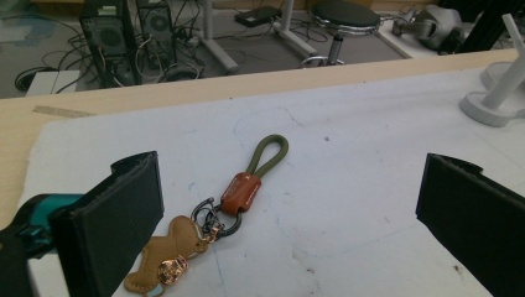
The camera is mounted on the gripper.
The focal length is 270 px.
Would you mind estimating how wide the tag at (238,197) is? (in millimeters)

Approximately 21 mm.

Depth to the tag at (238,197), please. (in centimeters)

I'd say 20.7 cm.

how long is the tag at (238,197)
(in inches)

1.5 in, roughly.

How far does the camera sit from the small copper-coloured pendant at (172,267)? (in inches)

It's roughly 6.9 in from the lens.

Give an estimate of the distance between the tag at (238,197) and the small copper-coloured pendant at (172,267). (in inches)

My estimate is 2.6 in.

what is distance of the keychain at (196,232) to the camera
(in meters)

Around 0.191 m.

